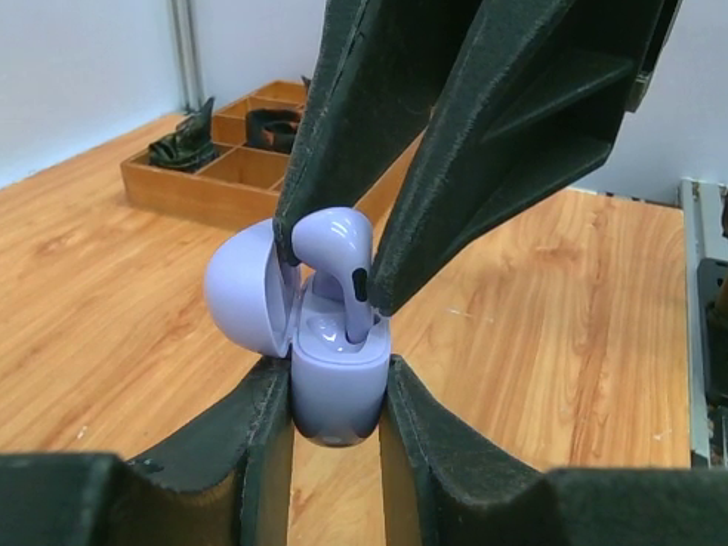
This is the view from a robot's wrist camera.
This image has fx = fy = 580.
* **the spot at 506,344 distance from lens (cm):** 44.6
* **range to the spot at 389,12 (cm):** 11.9
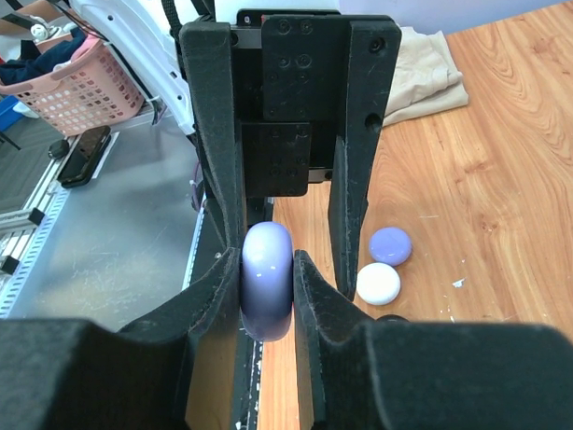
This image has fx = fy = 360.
* **the spot at 451,97 distance from lens (cm):** 54.1
* **range to the spot at 42,150 (cm):** 284.3
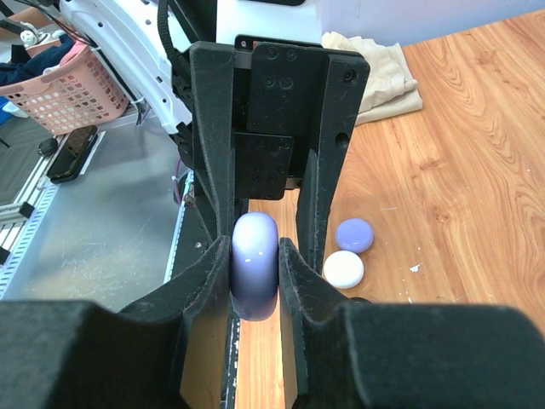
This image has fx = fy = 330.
* **the spot at 34,264 distance from lens (cm):** 61.5
* **range to the spot at 339,60 (cm):** 16.5
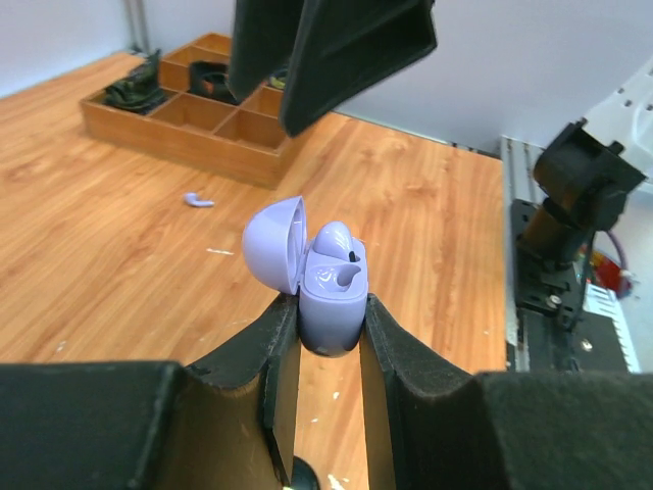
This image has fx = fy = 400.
* **the spot at 62,274 distance from lens (cm):** 35.7
* **range to the spot at 464,108 (cm):** 70.7
